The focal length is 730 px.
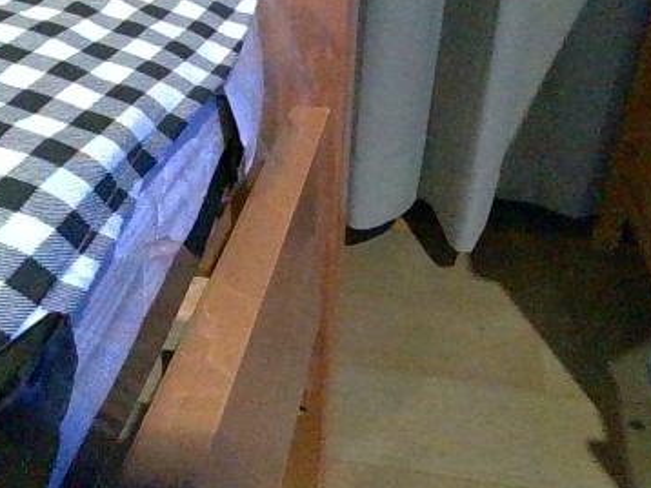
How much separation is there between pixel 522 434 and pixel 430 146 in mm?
403

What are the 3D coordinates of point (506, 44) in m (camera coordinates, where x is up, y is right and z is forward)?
(0.227, 0.206, 0.821)

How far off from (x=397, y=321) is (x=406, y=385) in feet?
0.333

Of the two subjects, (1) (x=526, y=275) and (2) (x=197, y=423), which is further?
(1) (x=526, y=275)

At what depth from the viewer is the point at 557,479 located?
0.712 meters

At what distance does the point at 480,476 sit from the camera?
711mm

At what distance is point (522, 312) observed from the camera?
2.981 feet

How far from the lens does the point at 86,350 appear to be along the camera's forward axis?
0.177 metres

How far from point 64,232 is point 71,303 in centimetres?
2.1

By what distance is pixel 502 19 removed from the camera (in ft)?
2.622

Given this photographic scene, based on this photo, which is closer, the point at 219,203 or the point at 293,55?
the point at 219,203

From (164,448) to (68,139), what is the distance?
9.2 centimetres

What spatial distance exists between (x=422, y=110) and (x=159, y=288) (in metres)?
0.685

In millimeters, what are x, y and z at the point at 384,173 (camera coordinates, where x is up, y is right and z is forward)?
(87, 72, 891)

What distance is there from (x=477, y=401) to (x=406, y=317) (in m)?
0.143

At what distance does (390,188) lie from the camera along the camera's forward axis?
909 mm

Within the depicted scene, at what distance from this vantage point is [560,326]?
0.890m

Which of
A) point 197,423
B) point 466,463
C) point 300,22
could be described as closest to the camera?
point 197,423

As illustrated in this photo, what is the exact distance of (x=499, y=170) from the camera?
94.3cm

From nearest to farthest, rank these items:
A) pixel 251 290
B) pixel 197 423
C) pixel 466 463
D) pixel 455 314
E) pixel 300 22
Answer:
pixel 197 423 < pixel 251 290 < pixel 300 22 < pixel 466 463 < pixel 455 314

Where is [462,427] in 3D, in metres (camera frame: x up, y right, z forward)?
(-0.185, 0.139, 0.758)

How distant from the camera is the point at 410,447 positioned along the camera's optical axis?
2.405 ft

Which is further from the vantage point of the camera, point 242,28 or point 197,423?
point 242,28
